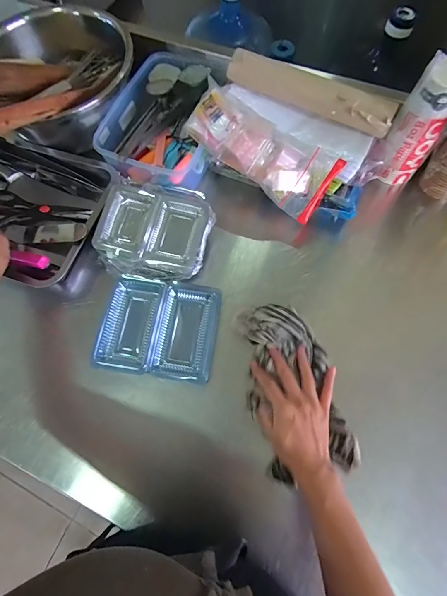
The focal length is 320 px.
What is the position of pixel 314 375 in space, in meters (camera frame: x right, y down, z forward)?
(0.135, 0.114, 0.465)

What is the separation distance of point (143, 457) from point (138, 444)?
37 millimetres

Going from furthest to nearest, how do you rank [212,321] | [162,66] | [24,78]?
[162,66]
[24,78]
[212,321]

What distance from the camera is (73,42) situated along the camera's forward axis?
61.5 centimetres

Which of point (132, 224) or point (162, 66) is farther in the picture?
point (162, 66)

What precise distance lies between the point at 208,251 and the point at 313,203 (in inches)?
8.14

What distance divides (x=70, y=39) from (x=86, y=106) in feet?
0.544

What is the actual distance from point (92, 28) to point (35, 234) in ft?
1.419

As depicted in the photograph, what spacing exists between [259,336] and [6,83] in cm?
59.2

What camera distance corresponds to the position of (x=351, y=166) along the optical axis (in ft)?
1.708

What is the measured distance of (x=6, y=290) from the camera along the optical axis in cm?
50.2

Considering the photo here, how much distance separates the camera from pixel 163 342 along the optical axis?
0.495m

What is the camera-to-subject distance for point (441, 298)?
75.1 cm

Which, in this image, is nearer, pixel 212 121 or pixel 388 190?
pixel 212 121

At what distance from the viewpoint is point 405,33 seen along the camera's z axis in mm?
701

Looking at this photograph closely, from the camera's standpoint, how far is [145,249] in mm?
520

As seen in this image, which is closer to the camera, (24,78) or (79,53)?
(24,78)

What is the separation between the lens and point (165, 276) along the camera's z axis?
1.754 ft

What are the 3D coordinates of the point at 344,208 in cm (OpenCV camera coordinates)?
(20.7, -15.3, 53.8)

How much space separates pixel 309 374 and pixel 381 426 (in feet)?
0.549

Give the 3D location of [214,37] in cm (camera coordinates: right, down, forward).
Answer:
(-2.6, -72.1, 87.4)

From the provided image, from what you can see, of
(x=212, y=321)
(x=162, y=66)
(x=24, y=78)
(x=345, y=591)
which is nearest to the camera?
(x=345, y=591)

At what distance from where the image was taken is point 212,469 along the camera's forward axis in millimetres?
800
